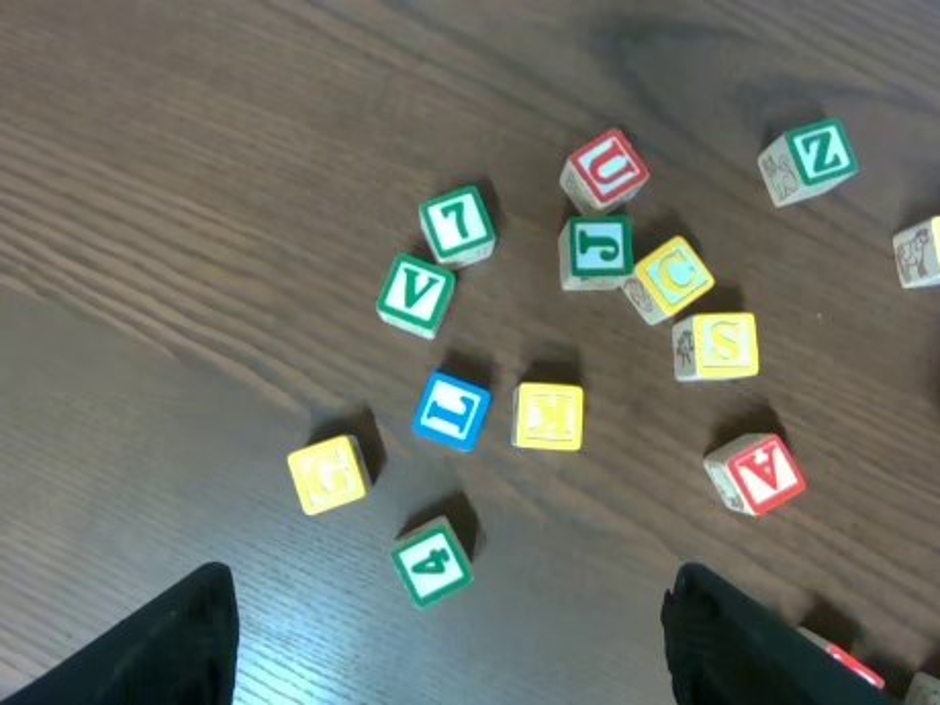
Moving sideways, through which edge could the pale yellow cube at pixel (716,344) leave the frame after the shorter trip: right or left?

Right.

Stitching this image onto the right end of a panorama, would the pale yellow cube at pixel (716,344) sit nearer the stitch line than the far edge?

No.

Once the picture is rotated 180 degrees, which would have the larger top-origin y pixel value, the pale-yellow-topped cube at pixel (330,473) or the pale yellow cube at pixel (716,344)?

The pale yellow cube.

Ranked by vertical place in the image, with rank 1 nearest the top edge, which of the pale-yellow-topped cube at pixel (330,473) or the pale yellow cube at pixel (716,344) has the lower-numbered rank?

The pale yellow cube.

